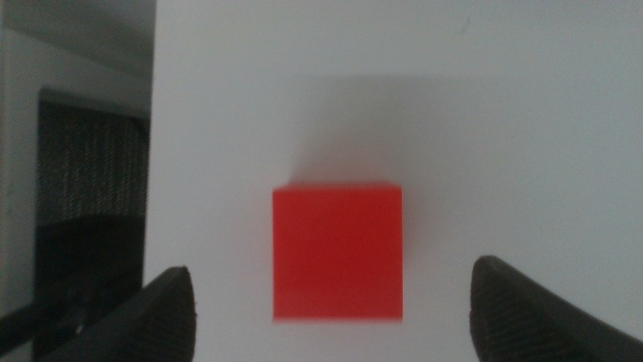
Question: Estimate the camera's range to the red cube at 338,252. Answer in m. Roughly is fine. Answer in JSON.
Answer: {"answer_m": 0.17}

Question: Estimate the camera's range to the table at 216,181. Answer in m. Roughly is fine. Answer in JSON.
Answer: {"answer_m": 0.23}

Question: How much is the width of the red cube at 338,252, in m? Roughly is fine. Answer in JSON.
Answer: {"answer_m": 0.05}

